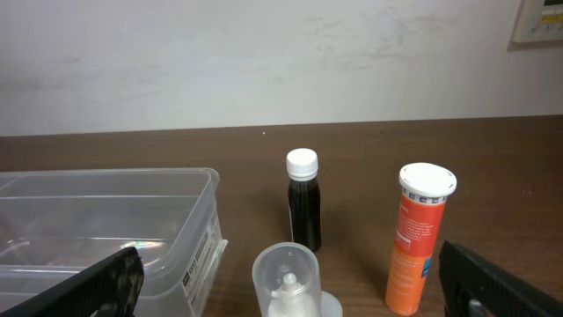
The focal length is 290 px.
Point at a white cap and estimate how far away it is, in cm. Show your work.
Location: (302, 161)
Opposite edges: (300, 149), (304, 180)
Size in the image = sqrt((304 - 300)^2 + (180 - 149)^2) = 31 px
Actual size: about 3.1 cm
Depth = focal length * actual size / size in the image = 290 * 3.1 / 31 = 29.0 cm
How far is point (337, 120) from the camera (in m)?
0.60
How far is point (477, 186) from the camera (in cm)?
38.3
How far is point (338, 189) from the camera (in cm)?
40.5
